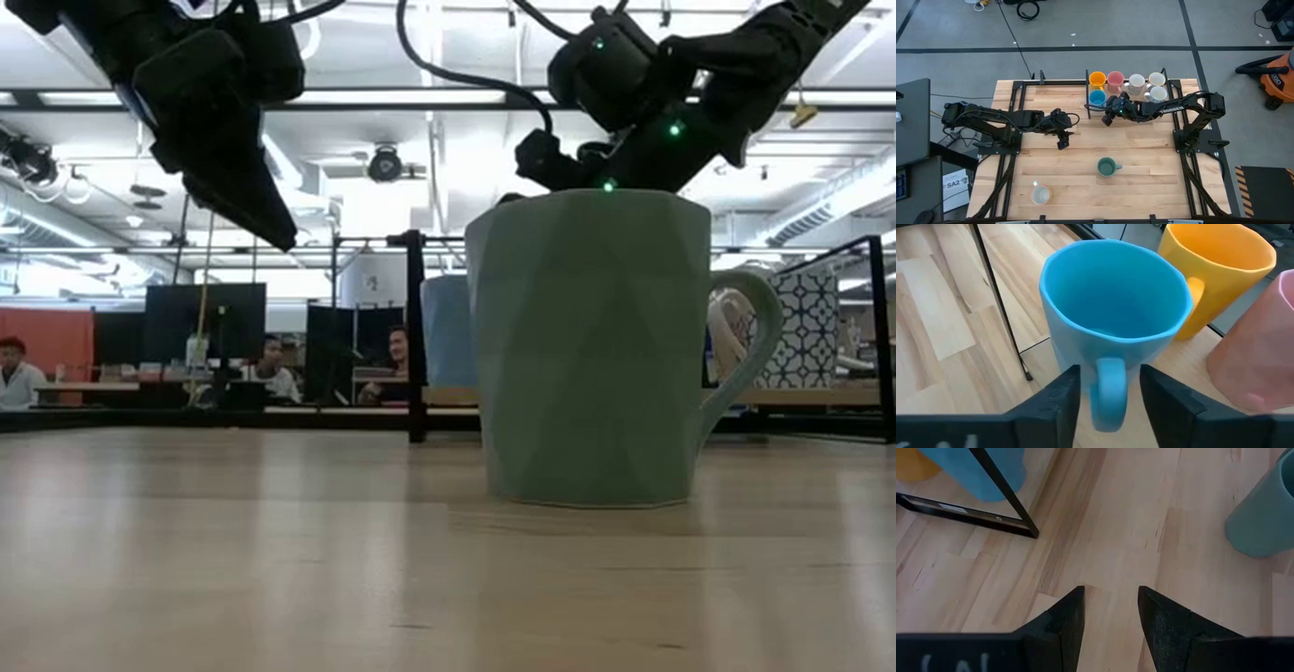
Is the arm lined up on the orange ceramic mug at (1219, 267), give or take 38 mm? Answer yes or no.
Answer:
no
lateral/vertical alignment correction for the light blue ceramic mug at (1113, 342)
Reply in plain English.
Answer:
2 mm to the left and 21 mm up in the gripper frame.
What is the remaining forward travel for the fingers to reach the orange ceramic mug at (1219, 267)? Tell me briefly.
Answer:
Close to 53 mm.
